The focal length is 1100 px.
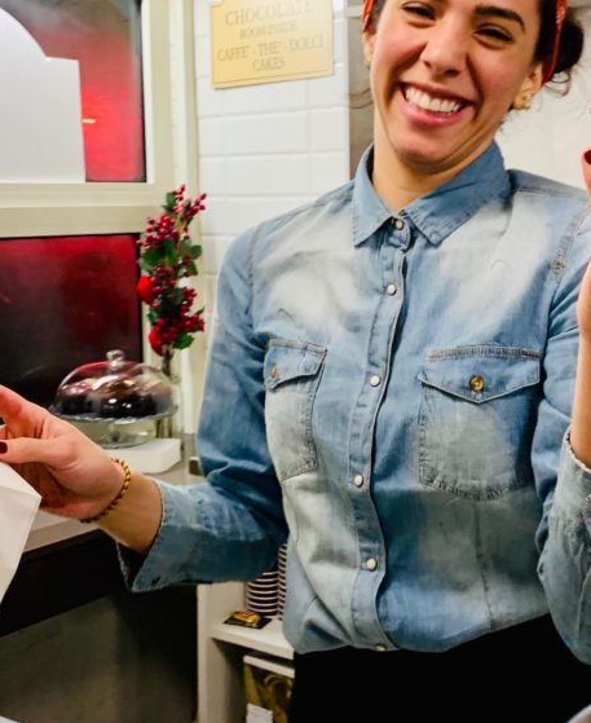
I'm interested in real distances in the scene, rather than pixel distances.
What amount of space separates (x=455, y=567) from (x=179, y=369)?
2253 mm

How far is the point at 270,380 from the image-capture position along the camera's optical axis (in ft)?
4.21

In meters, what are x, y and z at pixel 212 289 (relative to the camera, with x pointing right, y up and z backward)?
(-0.24, 0.21, -3.25)

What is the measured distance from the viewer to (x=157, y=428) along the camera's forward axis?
10.3 feet

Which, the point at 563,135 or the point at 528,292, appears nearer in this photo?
the point at 528,292

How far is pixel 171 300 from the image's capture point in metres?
3.01

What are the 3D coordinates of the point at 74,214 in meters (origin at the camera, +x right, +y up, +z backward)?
(-0.60, 0.40, -3.02)

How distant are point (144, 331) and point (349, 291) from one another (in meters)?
2.11

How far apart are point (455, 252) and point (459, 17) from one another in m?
0.25

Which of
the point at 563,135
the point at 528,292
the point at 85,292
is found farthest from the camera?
the point at 85,292

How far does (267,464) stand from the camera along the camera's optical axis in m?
1.35

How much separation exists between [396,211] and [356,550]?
38 centimetres

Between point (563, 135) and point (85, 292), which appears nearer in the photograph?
point (563, 135)

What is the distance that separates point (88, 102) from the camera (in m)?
3.09

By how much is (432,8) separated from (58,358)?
207 cm

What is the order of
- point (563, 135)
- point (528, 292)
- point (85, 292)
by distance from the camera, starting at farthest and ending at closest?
point (85, 292) > point (563, 135) > point (528, 292)

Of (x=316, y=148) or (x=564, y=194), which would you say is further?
(x=316, y=148)

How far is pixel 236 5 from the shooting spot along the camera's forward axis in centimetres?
309

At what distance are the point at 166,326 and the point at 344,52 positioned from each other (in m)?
0.87

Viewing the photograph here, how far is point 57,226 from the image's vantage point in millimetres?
2978

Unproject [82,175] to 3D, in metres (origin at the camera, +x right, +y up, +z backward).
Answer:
(-0.59, 0.52, -3.07)

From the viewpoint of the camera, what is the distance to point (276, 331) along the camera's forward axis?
1.29m

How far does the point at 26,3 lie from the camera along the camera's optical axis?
2889 mm
